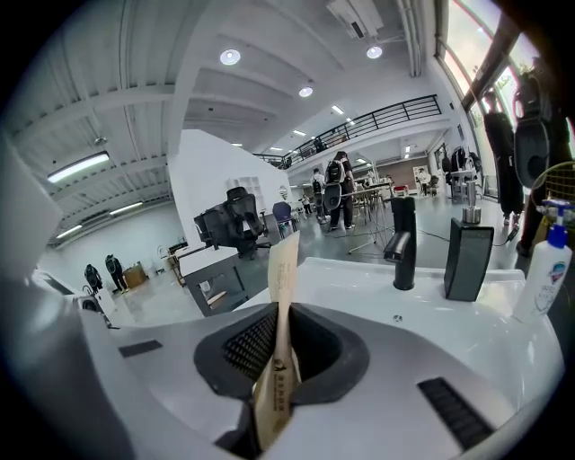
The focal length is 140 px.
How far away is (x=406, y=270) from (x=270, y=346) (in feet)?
0.854

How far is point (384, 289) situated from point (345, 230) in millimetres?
2286

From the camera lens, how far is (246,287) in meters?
0.983

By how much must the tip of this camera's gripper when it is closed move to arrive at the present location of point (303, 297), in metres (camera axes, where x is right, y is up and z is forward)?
(0.044, -0.092, 0.199)

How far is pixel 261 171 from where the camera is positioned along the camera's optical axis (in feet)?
14.287

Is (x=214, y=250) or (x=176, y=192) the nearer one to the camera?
(x=214, y=250)

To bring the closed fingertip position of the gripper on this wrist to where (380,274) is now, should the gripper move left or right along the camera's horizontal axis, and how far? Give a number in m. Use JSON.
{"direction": "right", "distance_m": 0.225}

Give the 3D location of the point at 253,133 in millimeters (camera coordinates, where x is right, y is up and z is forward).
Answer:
(-1882, 5771, 6416)

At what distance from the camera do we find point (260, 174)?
4315 millimetres

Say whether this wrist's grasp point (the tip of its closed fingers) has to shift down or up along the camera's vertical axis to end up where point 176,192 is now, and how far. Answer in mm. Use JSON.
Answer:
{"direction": "up", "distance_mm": 906}

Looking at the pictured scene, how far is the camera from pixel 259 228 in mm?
2080

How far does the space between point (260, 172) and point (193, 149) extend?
2191 millimetres

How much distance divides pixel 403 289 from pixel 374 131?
5.967 meters

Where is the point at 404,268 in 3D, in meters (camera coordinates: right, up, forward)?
(0.216, -0.058, 0.202)

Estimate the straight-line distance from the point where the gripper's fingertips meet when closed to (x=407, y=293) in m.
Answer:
0.262

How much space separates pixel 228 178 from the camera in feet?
11.364

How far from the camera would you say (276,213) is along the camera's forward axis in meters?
2.940

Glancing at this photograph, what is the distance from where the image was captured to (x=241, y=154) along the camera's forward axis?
3.813m

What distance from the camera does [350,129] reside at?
14.409ft

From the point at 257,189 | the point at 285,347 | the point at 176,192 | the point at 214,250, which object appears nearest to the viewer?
the point at 285,347

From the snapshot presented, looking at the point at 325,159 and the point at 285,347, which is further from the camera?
the point at 325,159

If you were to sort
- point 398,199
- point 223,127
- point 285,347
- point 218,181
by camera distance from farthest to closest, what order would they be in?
point 223,127
point 218,181
point 398,199
point 285,347

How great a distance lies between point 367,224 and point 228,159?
13.018 feet

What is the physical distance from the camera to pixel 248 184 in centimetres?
391.3

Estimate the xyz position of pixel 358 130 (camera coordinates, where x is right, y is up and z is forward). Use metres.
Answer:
(2.934, 4.417, 4.447)

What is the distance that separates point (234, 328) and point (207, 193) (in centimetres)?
368.4

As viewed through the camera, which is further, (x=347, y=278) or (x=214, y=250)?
(x=214, y=250)
